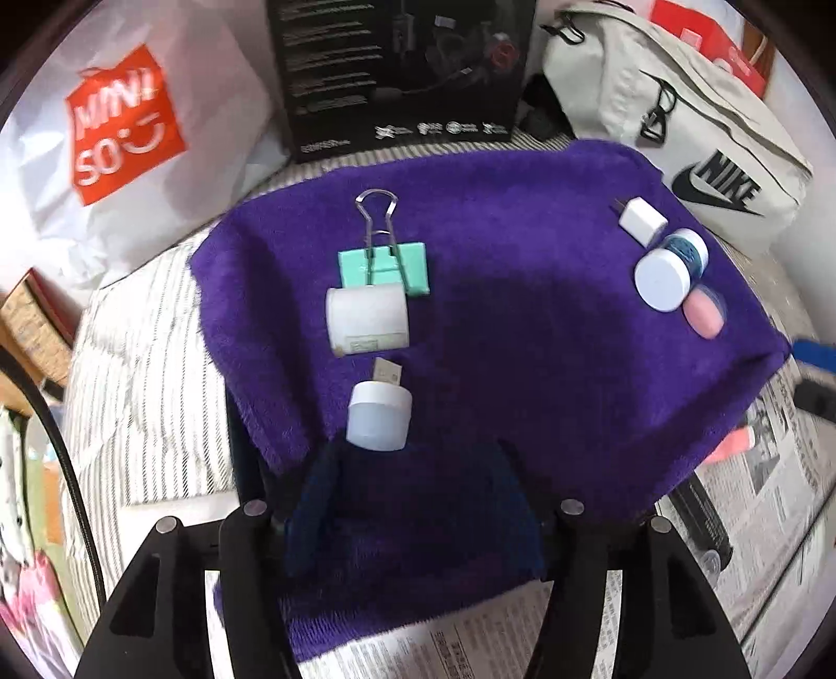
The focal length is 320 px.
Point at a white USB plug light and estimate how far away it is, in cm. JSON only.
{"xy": [380, 415], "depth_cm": 11.1}
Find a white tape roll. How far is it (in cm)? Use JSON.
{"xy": [364, 322], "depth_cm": 12.2}
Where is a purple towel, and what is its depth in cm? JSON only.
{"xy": [521, 324], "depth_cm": 15.1}
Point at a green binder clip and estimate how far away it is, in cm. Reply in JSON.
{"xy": [384, 262], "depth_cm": 14.7}
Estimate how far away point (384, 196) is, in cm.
16.9
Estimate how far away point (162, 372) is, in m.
0.145
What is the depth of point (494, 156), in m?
0.173
